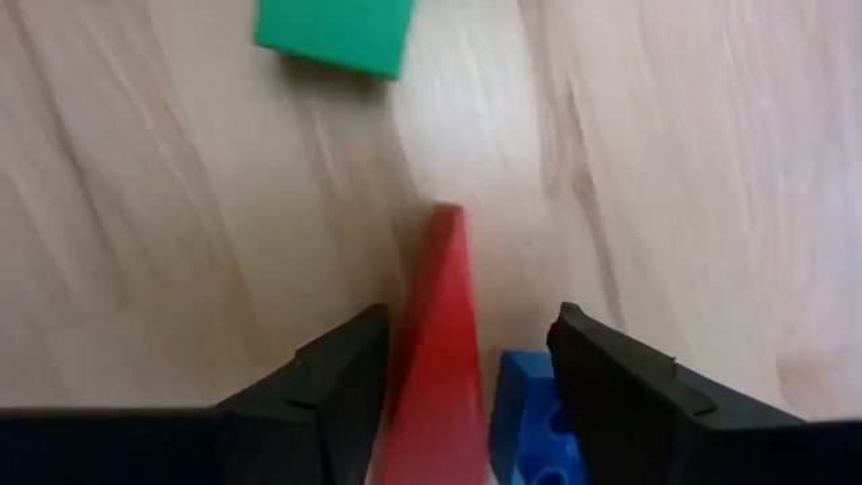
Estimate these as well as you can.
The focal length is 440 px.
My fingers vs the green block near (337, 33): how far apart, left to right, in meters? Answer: 0.030 meters left.
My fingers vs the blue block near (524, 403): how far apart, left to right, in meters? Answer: 0.011 meters right.
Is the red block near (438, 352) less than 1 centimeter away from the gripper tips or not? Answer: Nope.
